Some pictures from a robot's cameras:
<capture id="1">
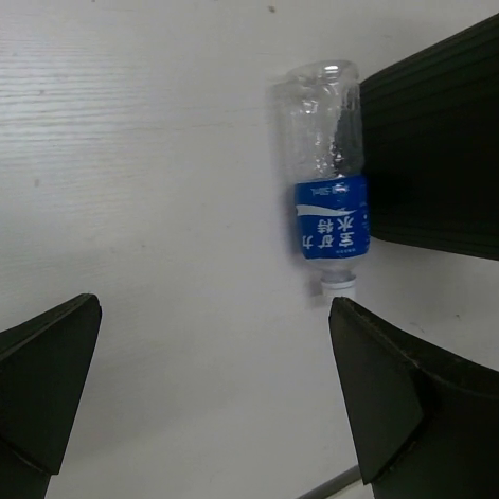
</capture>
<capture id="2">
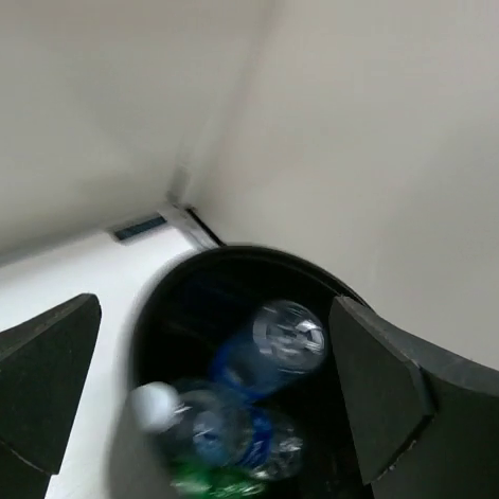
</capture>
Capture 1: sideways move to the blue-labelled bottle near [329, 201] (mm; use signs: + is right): 90
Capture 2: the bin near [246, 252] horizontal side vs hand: right
